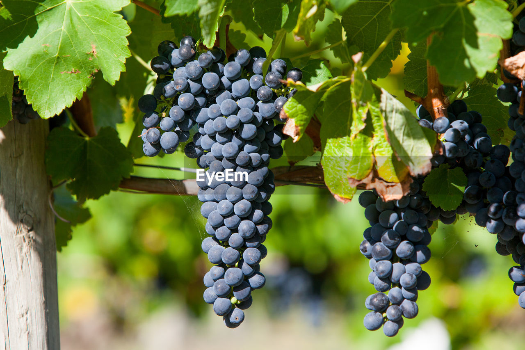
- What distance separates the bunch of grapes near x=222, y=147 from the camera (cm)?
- 48.3 cm.
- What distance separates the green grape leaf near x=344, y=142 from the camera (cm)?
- 46.3 cm.
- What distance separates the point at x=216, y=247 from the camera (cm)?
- 48.7 cm.
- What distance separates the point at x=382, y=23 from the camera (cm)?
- 50.2 cm.
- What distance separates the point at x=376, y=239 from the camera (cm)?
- 48.3 cm.
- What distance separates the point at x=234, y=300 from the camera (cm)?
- 48.0 cm.
